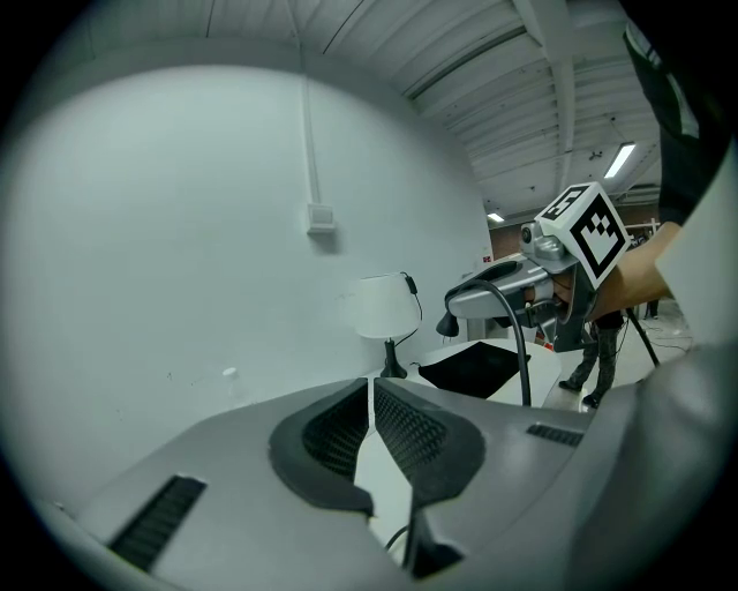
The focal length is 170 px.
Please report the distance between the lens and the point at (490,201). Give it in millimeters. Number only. 3383
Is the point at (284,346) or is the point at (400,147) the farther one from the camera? point at (400,147)
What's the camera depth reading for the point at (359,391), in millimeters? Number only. 95
